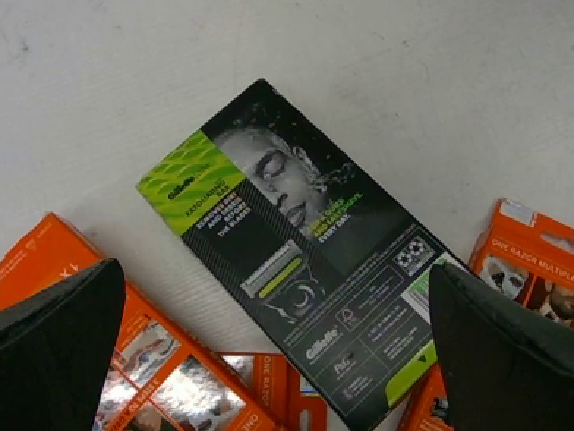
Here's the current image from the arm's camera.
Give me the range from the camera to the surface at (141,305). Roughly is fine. 313 mm.
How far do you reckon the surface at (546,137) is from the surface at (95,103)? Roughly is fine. 304 mm.
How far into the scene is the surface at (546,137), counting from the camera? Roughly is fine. 377 mm.
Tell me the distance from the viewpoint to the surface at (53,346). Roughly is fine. 106 mm.
